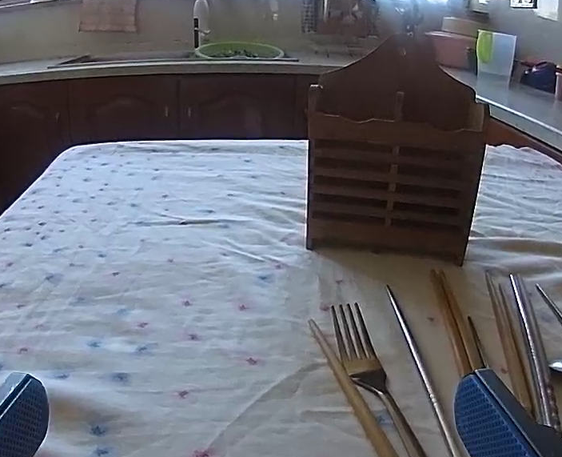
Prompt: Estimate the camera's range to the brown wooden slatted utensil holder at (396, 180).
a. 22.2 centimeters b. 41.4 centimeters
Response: b. 41.4 centimeters

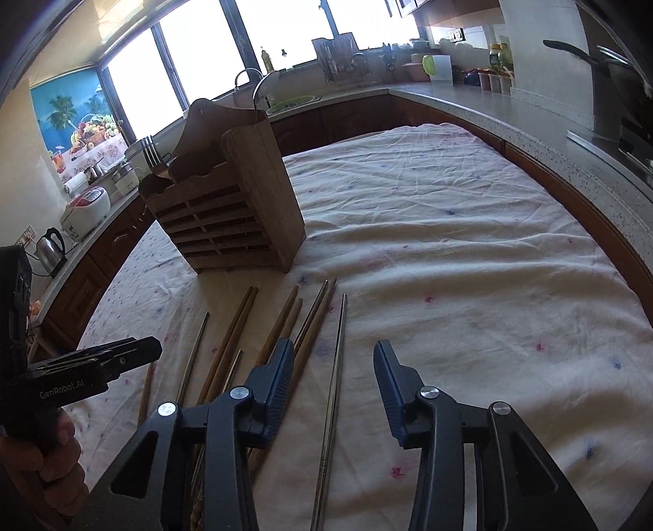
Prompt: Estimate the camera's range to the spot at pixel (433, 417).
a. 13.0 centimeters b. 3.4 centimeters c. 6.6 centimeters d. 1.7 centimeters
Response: c. 6.6 centimeters

